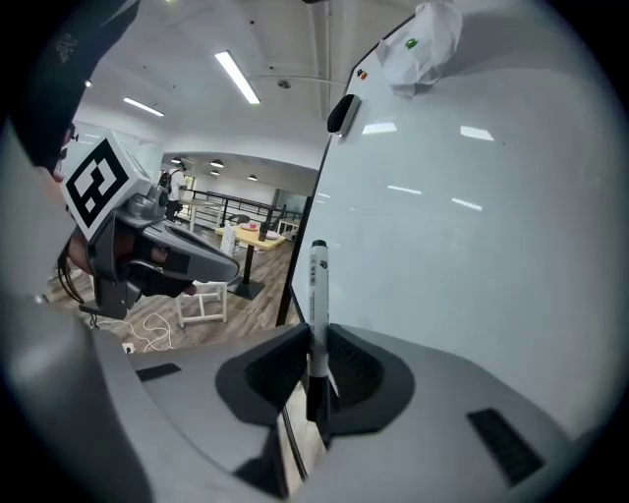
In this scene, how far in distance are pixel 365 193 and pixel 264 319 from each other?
1540mm

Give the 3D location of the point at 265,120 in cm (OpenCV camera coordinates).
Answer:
(-118.6, -312.3, 275.9)

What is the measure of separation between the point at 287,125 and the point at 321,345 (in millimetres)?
4185

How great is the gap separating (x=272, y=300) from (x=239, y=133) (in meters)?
3.840

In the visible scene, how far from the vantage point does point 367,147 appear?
234 millimetres

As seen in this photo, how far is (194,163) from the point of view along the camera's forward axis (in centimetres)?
355.6

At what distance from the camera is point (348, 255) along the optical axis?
9.69 inches

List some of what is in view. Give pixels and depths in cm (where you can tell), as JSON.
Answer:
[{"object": "marker", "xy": [317, 286], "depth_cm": 11.8}, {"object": "whiteboard", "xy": [473, 246]}]

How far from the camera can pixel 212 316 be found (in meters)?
1.103

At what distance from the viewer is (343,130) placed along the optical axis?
0.309 metres

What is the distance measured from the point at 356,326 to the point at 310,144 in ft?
12.851

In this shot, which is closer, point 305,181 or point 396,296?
point 396,296

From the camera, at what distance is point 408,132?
149 millimetres

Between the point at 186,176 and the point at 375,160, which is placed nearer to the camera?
the point at 375,160

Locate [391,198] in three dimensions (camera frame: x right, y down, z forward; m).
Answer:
(0.098, -0.068, 0.174)

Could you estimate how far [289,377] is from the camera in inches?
3.17

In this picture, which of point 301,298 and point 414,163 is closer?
point 414,163

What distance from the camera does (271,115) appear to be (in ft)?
8.941
